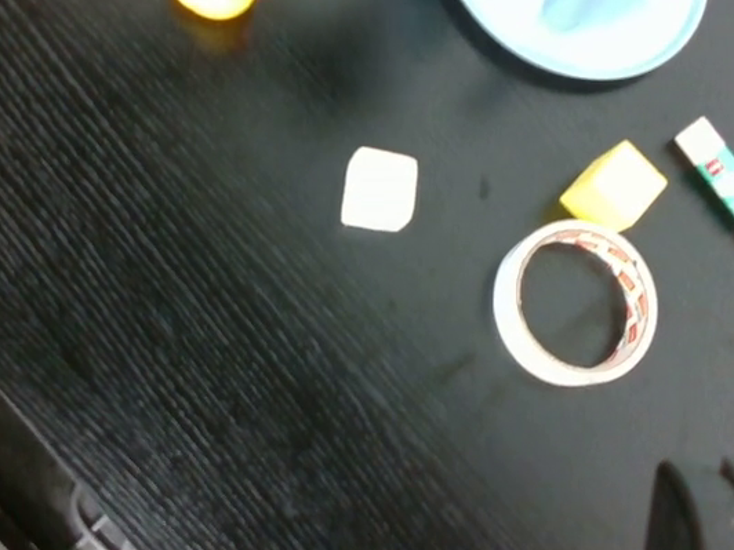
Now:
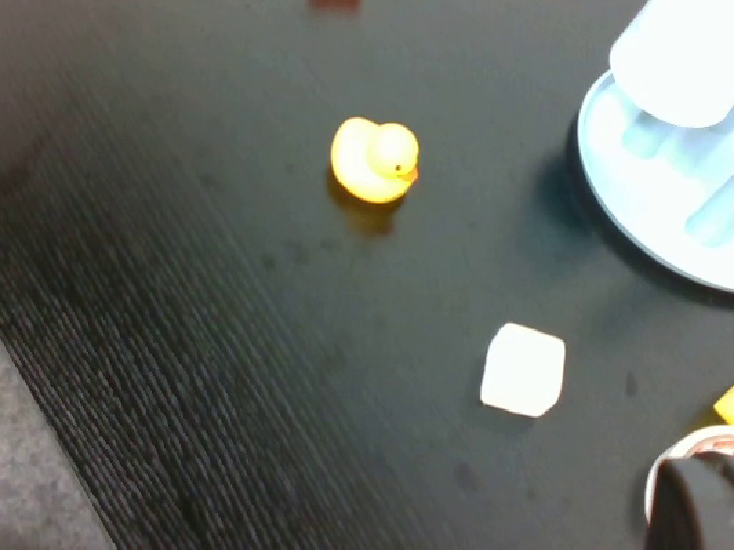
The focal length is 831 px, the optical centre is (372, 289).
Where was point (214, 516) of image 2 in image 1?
[98, 361]
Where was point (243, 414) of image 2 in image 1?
[111, 263]
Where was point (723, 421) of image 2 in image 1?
[567, 214]
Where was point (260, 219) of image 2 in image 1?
[98, 52]
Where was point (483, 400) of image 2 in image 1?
[344, 222]
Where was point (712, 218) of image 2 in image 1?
[567, 4]
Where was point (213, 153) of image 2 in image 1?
out of view
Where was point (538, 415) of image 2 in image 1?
[397, 230]
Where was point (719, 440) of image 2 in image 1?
[561, 234]
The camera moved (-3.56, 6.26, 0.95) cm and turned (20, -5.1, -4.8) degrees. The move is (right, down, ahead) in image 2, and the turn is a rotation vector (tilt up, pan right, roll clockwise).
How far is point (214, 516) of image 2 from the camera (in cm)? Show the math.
Same point in image 1: (98, 361)
Lens distortion: small
Corrected for the turn = (98, 361) rotated by (-20, 5.1, 4.8) degrees = (139, 646)
Parallax in y = 646 - 516 = 130 px
Pixels from centre = 646 - 289 = 357 px
Depth = (focal length * move down - pixels from centre * move ahead) / parallax = (831 * 6.26 - 357 * 0.95) / 130 = (5202.06 - 339.15) / 130 = 4862.91 / 130 = 37.4 cm
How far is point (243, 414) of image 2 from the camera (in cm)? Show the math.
Same point in image 1: (111, 263)
Lens distortion: small
Corrected for the turn = (111, 263) rotated by (-20, 5.1, 4.8) degrees = (171, 539)
Parallax in y = 539 - 414 = 125 px
Pixels from centre = 539 - 289 = 250 px
Depth = (focal length * move down - pixels from centre * move ahead) / parallax = (831 * 6.26 - 250 * 0.95) / 125 = (5202.06 - 237.5) / 125 = 4964.56 / 125 = 39.7 cm
